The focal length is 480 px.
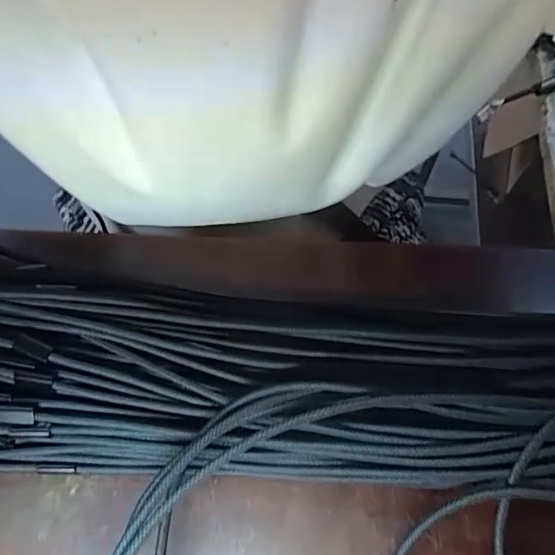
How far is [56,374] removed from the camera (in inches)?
8.77

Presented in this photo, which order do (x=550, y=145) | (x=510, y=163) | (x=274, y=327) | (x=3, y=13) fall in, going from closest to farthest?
(x=3, y=13), (x=274, y=327), (x=550, y=145), (x=510, y=163)

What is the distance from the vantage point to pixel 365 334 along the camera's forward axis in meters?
0.26

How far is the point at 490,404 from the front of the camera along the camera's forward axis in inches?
8.38

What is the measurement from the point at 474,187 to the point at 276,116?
2.376 ft

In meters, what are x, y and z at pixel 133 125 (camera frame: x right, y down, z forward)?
(-0.061, -0.062, 0.208)

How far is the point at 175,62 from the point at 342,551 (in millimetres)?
215

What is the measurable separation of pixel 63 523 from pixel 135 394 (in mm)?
73

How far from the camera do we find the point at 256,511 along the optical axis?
217 millimetres

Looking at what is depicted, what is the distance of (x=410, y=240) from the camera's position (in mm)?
545

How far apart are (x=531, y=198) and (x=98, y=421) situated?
0.74 meters

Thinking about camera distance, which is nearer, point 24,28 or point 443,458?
point 24,28

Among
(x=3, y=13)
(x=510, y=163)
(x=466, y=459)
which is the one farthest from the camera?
(x=510, y=163)

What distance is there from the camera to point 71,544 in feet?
0.68

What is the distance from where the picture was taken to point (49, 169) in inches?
9.45

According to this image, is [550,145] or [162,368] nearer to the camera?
[162,368]

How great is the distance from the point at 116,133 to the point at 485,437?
207 millimetres

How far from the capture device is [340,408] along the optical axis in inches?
8.04

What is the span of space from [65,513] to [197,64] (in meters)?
0.21

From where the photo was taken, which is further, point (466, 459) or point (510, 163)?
point (510, 163)

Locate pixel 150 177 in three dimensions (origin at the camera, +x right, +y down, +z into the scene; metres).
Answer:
(-0.062, -0.046, 0.237)

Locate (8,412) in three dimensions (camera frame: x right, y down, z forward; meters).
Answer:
(-0.127, 0.064, 0.211)

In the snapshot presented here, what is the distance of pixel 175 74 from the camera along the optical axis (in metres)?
0.18
